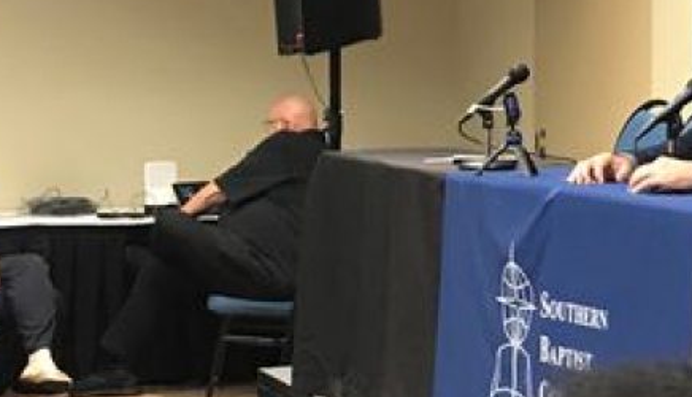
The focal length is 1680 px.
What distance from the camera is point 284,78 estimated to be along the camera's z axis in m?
8.37

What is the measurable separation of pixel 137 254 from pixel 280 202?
29.3 inches

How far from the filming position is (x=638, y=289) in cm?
323

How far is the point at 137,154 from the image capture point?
8.04 meters

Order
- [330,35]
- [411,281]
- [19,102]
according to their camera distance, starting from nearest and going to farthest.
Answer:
[411,281] < [330,35] < [19,102]

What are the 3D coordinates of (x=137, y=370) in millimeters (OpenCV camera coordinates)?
(-864, 718, 7100)

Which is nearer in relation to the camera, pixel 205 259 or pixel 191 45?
pixel 205 259

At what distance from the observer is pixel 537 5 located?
7.97 metres

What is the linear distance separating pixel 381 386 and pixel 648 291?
52.0 inches

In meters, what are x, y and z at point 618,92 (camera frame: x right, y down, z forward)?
(1.18, -0.46, 7.29)

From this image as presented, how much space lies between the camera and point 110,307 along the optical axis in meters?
7.13

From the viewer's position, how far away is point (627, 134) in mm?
6161

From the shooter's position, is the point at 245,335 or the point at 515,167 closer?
the point at 515,167

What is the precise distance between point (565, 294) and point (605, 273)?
0.15 m

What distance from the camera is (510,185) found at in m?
3.74

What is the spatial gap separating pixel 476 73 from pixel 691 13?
6.46 feet

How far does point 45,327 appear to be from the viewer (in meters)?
6.35

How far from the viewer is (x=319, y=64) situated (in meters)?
8.44

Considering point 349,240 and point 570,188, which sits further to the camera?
point 349,240

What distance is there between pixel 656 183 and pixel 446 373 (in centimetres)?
84

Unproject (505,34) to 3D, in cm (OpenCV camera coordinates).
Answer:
(78, -81, 829)

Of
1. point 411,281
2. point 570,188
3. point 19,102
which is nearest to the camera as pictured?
point 570,188

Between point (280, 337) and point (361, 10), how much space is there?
4.55 ft
